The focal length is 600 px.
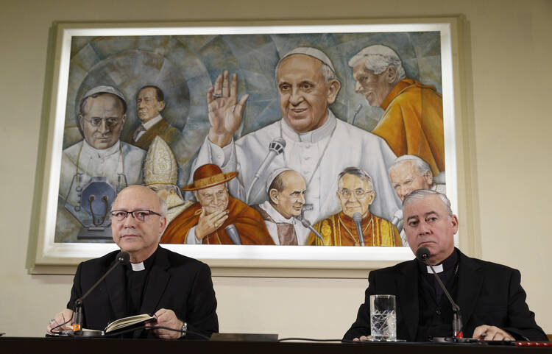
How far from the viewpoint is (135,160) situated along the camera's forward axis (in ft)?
13.4

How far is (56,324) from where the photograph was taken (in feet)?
8.20

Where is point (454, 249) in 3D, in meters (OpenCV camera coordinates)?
(0.91, 0.37, 3.05)

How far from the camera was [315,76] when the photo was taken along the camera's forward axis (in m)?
4.11

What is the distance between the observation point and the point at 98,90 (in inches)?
165

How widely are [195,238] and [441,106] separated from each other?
186 cm

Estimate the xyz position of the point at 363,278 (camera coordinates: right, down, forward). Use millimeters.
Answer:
(557, 649, 3826)

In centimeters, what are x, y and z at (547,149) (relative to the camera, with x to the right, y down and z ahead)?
(180, -18, 396)

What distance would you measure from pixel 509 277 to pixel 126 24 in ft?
10.1

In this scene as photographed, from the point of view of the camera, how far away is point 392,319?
236 cm

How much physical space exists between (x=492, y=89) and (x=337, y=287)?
5.60ft

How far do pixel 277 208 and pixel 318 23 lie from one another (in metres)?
1.35

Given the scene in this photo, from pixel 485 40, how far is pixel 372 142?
3.60ft

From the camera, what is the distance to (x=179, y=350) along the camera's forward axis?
1.64 meters

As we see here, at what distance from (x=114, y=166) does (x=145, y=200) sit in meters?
1.11

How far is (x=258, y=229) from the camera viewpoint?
12.8ft

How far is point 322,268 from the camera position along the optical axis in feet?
12.5

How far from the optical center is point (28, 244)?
158 inches
